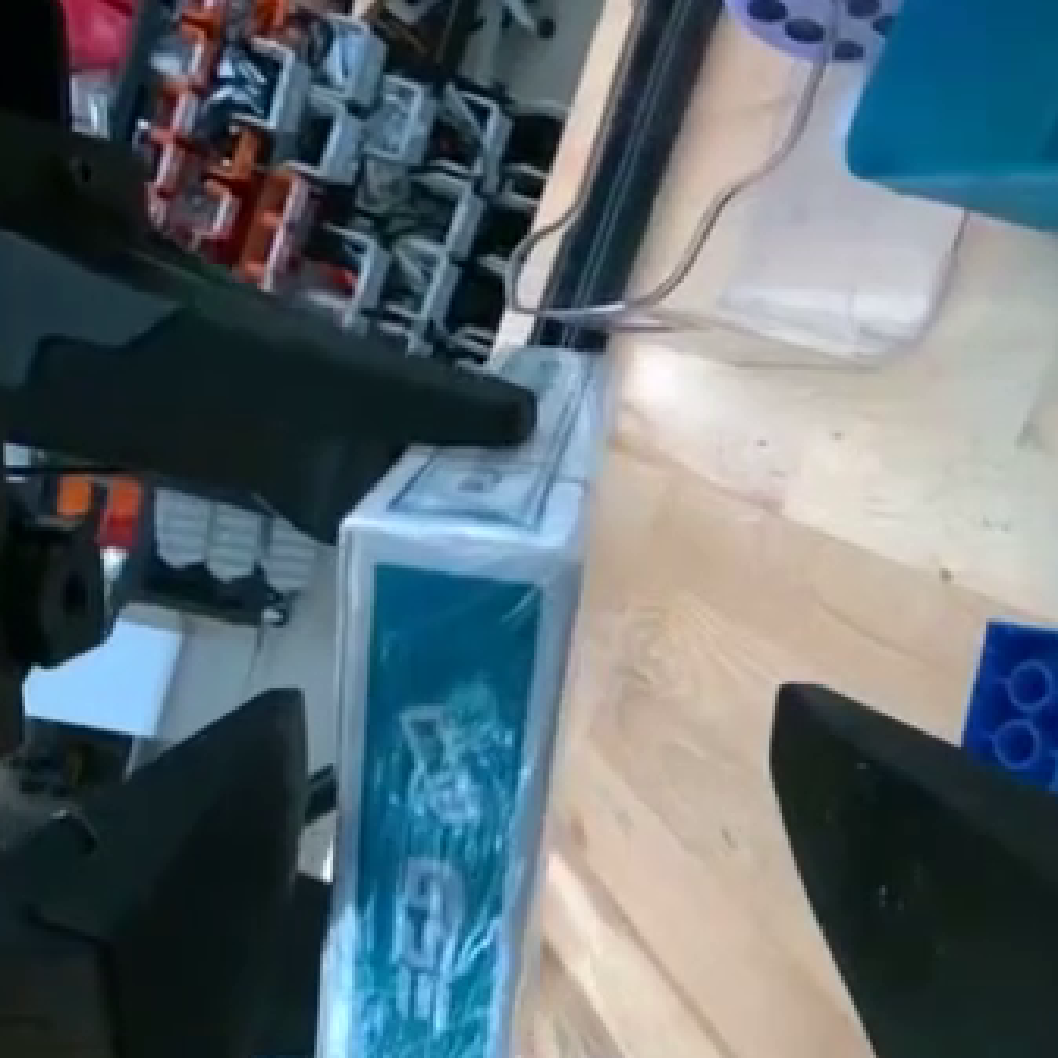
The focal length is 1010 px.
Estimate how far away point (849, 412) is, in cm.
39.1
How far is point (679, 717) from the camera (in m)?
0.447
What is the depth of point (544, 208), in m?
0.734
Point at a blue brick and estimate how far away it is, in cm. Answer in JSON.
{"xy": [1056, 676], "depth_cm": 26.4}
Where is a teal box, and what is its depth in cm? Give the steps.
Pixel: (466, 535)
Edges: (342, 713), (553, 745)
Size in the image = √((553 − 342)² + (745 − 713)²) = 213 px
True size ≈ 1.8 cm
Depth = focal length × true size / size in the image = 1010 × 1.8 / 213 = 8.5 cm
